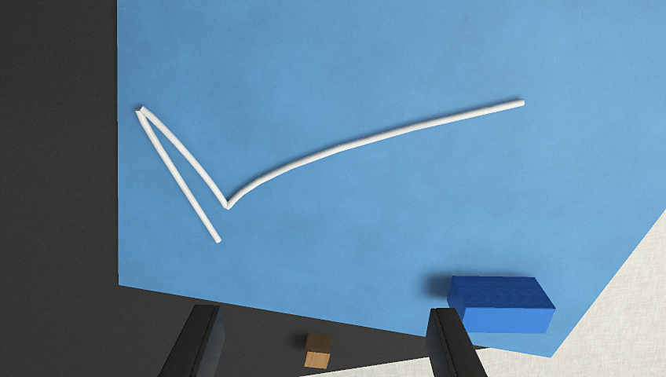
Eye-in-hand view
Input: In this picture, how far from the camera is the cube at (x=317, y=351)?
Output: 19.2 in.
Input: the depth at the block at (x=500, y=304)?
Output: 16.7 in.
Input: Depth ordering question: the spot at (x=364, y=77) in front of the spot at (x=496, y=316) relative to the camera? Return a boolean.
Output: True
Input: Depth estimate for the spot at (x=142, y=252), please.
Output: 17.3 in.
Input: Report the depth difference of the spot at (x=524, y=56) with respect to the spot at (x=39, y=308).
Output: -5.4 in.
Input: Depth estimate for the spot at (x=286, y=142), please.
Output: 14.9 in.
